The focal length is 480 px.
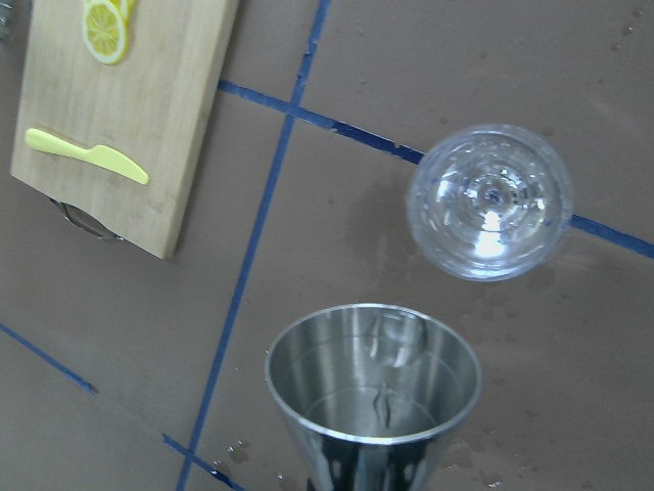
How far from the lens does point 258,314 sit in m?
0.485

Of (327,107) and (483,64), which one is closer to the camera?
(483,64)

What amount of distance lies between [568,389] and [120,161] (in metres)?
0.472

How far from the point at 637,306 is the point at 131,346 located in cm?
50.9

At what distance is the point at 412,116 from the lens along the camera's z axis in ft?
1.303

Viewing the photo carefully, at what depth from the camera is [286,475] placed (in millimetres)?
501

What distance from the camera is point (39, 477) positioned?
2.165 ft

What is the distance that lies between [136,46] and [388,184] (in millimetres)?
288

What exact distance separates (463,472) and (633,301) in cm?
20.6

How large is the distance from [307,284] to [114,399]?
0.308 meters

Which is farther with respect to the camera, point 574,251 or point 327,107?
point 327,107

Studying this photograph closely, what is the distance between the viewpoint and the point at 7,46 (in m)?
0.551

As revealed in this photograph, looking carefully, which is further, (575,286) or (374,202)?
(374,202)

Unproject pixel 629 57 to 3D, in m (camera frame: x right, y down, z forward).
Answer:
(0.214, -0.135, 0.334)

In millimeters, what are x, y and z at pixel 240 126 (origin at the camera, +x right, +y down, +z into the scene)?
(-84, -118, 459)

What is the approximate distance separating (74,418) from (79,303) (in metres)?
0.160

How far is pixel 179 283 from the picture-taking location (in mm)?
517

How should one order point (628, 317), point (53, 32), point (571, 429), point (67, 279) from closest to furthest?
point (628, 317)
point (571, 429)
point (53, 32)
point (67, 279)

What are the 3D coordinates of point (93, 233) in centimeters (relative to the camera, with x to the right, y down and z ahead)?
(-27.1, -1.7, 55.0)

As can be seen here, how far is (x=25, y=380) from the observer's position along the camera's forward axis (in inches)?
25.19

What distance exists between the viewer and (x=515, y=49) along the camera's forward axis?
1.183 ft

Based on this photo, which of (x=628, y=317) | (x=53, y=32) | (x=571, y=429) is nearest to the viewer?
(x=628, y=317)

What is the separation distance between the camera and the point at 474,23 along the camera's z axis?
1.208 feet
